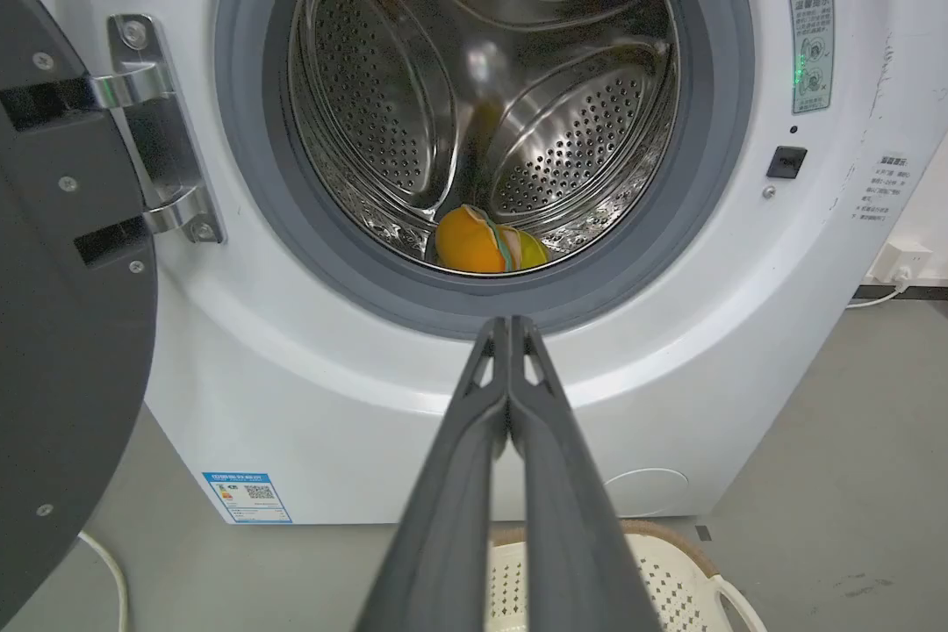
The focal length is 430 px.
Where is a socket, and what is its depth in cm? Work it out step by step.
Position in the image: (904, 253)
Edge pixels: (890, 282), (912, 241)
Apparent span = sqrt((912 - 890)^2 + (282 - 241)^2) = 47 px
Actual span ≈ 10.2 cm
Depth = focal length * actual span / apparent span = 430 * 10.2 / 47 = 93.3 cm
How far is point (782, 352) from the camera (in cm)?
38.0
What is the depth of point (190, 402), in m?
0.38
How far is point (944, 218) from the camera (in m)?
0.95
